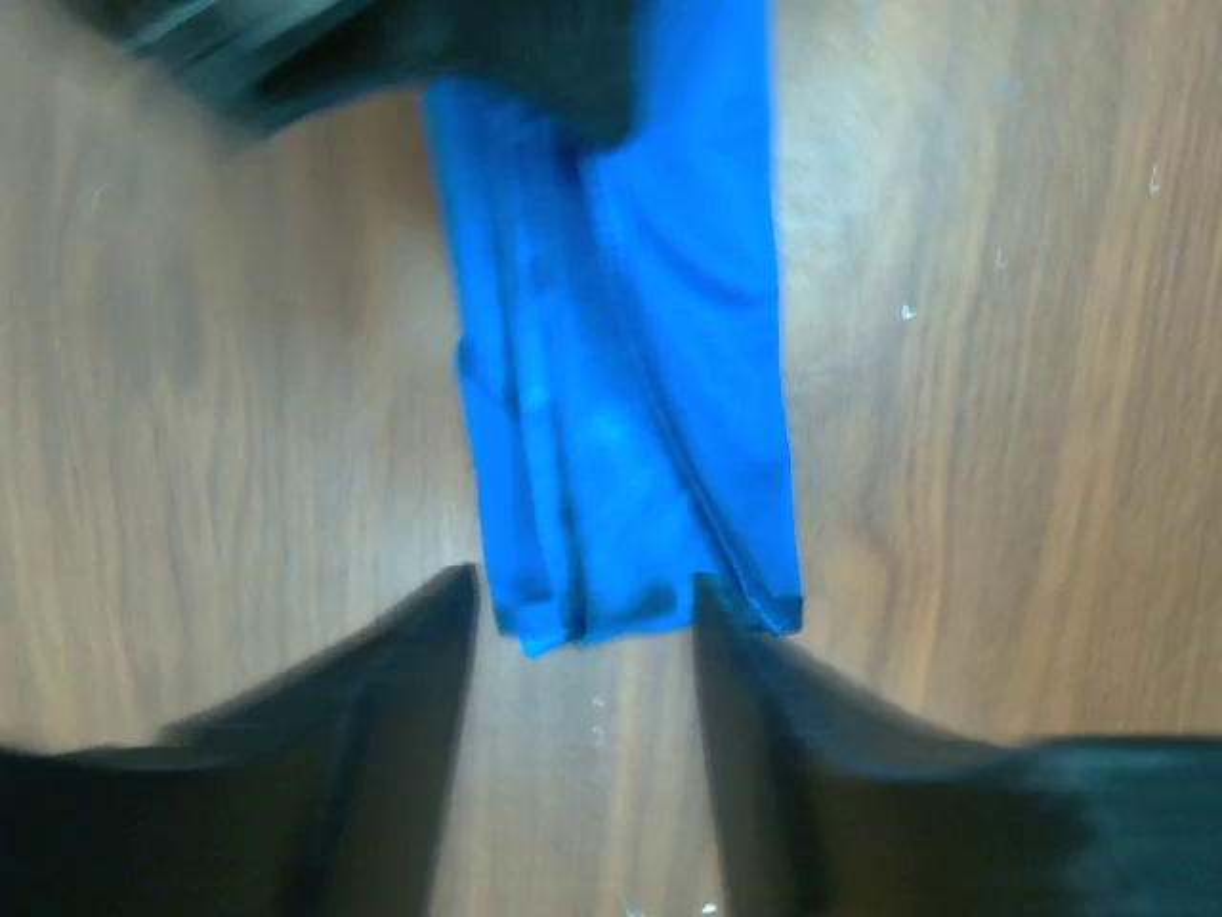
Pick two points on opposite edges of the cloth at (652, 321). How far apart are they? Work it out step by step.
True size ~ 8.7 cm
Endpoints: (463, 338), (778, 311)
Size in the image = sqrt((778 - 463)**2 + (338 - 311)**2) = 316 px
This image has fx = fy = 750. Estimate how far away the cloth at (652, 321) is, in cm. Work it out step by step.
Depth = focal length * true size / size in the image = 750 * 8.7 / 316 = 20.6 cm
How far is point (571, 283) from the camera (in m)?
0.198
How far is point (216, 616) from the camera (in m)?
0.223
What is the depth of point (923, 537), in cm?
22.6
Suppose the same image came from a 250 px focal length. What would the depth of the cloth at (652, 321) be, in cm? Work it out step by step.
Depth = focal length * true size / size in the image = 250 * 8.7 / 316 = 6.9 cm
